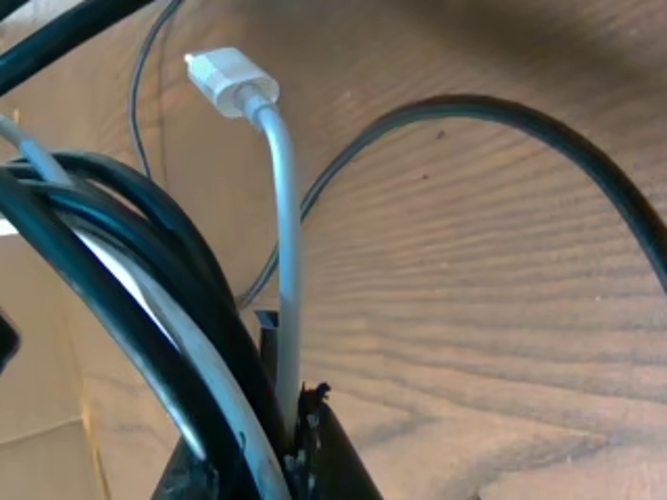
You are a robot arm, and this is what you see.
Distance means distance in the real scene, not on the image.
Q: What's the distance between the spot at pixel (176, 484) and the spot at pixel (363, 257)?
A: 207 millimetres
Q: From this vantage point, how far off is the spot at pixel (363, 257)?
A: 278 millimetres, roughly.
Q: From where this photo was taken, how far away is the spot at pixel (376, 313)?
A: 280 millimetres from the camera.
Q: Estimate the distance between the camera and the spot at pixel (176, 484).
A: 74 millimetres, roughly.
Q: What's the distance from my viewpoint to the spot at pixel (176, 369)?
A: I'd estimate 83 millimetres.
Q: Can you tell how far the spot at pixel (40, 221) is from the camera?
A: About 88 millimetres from the camera.
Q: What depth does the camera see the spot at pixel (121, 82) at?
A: Approximately 495 millimetres.
